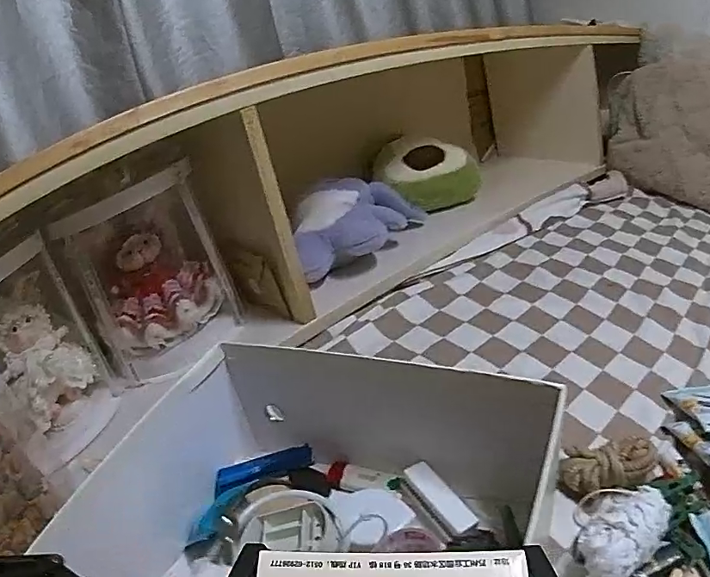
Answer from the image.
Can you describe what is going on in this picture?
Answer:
An open white box filled with assorted small items sits in front of a low wooden shelf and a checked bedcover. The shelf holds soft toys and dolls in clear cases, with a grey curtain behind it. Bundles of cord and other odds and ends lie to the right of the box.
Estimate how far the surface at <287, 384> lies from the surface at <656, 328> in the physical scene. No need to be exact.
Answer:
about 40 cm
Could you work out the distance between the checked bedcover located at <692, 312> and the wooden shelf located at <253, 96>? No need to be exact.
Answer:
about 53 cm
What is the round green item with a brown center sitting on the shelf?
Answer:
An avocado plush toy
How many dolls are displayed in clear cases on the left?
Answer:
There are two dolls in clear cases.
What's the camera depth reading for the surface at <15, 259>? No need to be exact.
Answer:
about 45 cm
